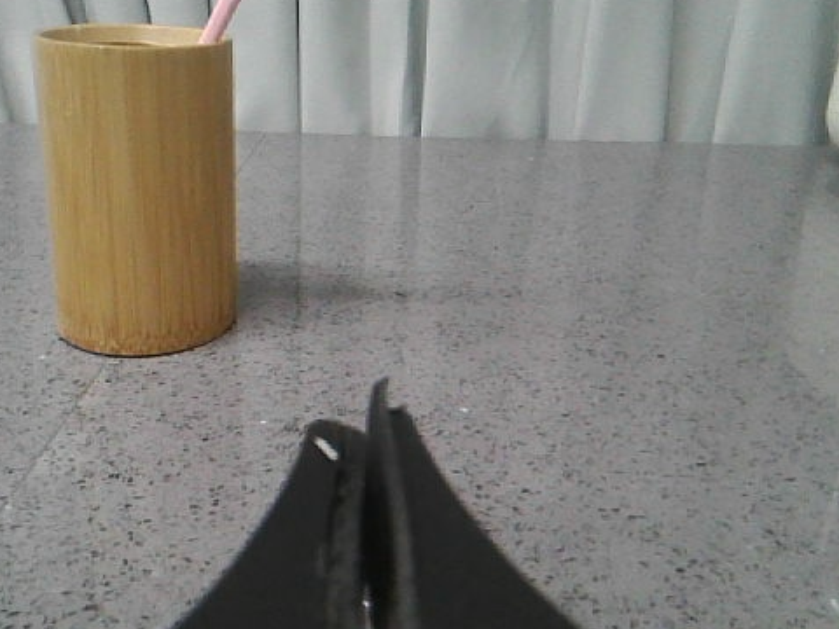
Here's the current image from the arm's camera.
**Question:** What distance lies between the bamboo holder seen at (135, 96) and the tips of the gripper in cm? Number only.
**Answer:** 24.5

